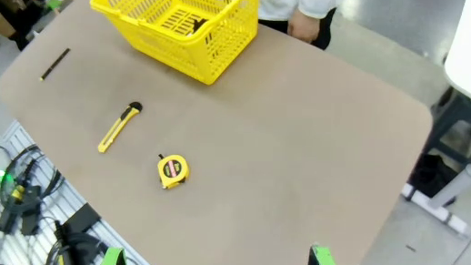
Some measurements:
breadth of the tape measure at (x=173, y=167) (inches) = 2.4
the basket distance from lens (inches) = 34.1
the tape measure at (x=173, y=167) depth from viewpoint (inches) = 25.5
